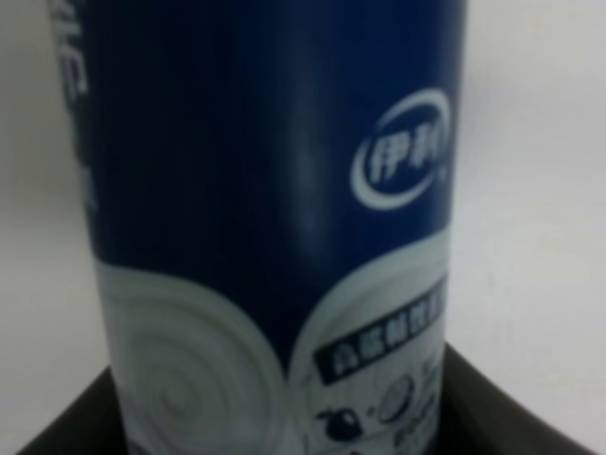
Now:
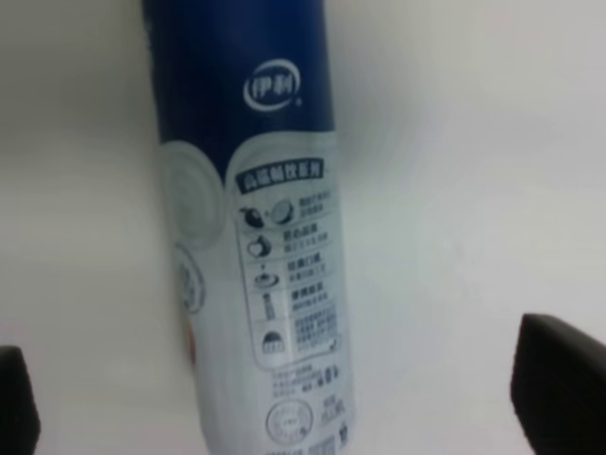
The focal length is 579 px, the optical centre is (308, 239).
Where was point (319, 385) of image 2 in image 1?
out of view
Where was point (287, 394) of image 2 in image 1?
out of view
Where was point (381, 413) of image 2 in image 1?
out of view
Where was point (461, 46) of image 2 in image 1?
[496, 48]
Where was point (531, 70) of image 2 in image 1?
[578, 79]
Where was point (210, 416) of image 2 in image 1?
out of view
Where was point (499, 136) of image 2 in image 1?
[536, 155]
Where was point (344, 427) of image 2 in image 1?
out of view
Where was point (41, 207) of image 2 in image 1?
out of view
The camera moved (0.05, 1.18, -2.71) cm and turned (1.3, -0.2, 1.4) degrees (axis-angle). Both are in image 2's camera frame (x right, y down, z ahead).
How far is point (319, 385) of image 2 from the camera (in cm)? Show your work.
Match in image 1: out of view, so can't triangulate
Estimated depth ≈ 15.6 cm
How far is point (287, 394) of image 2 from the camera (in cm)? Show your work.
Match in image 1: out of view, so can't triangulate
Estimated depth ≈ 15.3 cm
